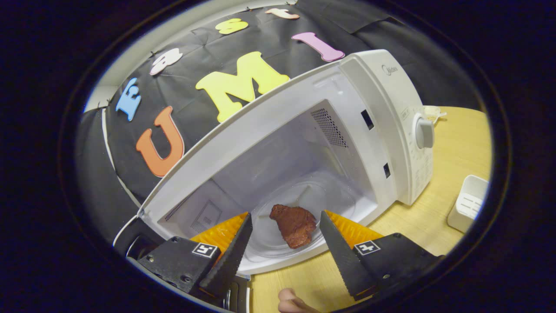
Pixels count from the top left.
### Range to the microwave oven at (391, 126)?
Around 4.2 in

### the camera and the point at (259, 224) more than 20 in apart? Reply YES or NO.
NO

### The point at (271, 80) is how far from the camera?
Around 19.9 in

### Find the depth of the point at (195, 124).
Around 19.8 in

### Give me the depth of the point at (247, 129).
Around 4.7 in

